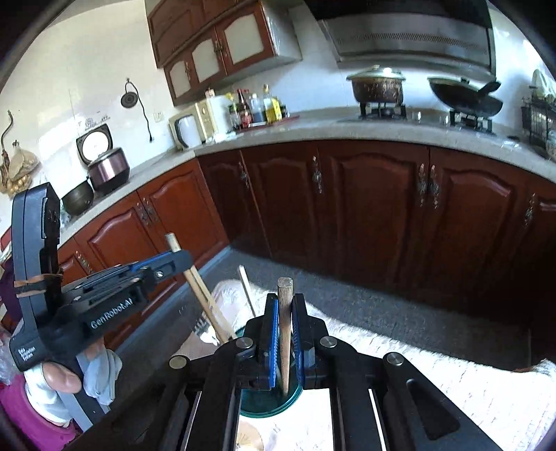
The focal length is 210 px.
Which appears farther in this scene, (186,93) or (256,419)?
(186,93)

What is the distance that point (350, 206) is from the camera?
31.40 inches

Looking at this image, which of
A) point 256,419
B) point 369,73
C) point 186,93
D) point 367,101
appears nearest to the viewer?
point 256,419

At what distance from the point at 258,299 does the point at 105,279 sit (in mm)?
291

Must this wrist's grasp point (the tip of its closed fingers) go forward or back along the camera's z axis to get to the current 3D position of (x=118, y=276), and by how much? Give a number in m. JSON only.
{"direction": "forward", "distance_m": 0.031}

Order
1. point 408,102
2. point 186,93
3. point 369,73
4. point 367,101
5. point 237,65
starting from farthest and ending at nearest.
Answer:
point 186,93
point 237,65
point 408,102
point 367,101
point 369,73

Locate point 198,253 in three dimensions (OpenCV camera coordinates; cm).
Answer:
(-52.9, 4.5, 133.4)

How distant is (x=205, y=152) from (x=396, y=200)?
0.992 metres

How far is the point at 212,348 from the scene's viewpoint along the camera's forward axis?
36.8 centimetres

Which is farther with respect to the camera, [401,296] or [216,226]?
[216,226]

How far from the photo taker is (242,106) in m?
1.080

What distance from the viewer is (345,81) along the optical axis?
895 mm

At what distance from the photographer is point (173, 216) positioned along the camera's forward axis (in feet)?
3.685

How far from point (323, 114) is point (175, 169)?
0.905m

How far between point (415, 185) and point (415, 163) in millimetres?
79

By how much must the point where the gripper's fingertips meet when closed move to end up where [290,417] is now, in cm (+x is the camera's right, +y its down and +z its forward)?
(1.6, 23.0, 12.7)

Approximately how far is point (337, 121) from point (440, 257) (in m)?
0.659

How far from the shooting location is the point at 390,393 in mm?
51

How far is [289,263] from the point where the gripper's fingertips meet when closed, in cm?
114.4

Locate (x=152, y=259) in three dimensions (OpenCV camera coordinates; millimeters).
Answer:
(-108, 11, 159)

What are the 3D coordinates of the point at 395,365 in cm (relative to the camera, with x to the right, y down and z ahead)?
(4.2, 4.3, 6.1)

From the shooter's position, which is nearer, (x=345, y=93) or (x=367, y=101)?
(x=367, y=101)

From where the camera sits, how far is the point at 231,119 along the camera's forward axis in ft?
3.804

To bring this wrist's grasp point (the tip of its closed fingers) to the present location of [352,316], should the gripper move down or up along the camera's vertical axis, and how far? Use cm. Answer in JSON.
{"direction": "down", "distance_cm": 29.7}

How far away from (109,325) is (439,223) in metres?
0.843

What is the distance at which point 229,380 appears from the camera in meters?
0.060

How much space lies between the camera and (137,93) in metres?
1.049
